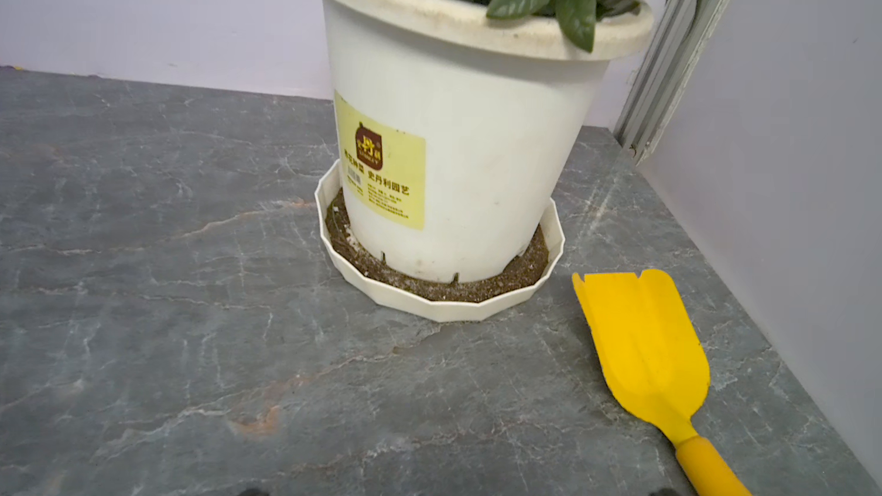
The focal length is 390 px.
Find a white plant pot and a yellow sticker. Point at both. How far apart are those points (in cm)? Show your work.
White plant pot: pixel (461, 96), depth ~ 15.5 cm
Yellow sticker: pixel (383, 154), depth ~ 18.6 cm
Offset in the image plane ~ 3.8 cm
Depth offset = 18.6 - 15.5 = 3.1 cm
Distance = sqrt(offset in the image plane**2 + depth offset**2) = sqrt(3.8**2 + 3.1**2) = 4.9 cm
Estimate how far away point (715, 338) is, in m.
0.26
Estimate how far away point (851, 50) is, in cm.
27.4
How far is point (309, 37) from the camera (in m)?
0.34
